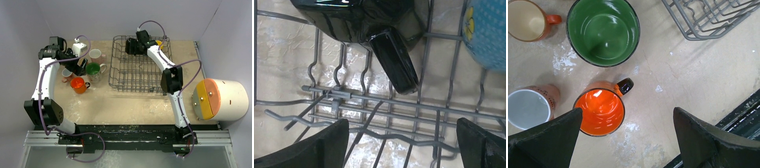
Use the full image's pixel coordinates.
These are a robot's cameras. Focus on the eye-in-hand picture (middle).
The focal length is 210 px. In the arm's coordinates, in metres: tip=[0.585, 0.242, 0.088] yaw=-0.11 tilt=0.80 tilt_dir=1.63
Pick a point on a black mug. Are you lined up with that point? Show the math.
Black mug: at (353, 3)
Going straight down, the gripper lands at: (413, 108)
Gap right in the picture ≈ -0.013 m
Gap up in the picture ≈ 0.065 m
Picture right, in the arm's axes = (cos(yaw), sin(yaw)) = (cos(-0.11), sin(-0.11)) = (0.994, -0.110)
Picture up, in the arm's axes = (-sin(yaw), cos(yaw)) = (0.110, 0.994)
Move = gap right · picture right + gap up · picture up = -0.013 · (0.994, -0.110) + 0.065 · (0.110, 0.994) = (-0.006, 0.066) m
Goal = tip + move = (0.585, 0.242) + (-0.006, 0.066) = (0.579, 0.308) m
Length of the move = √((-0.006)² + 0.066²) = 0.066 m
Lined up (within 0.02 m)? 0.066 ≥ 0.02, so no
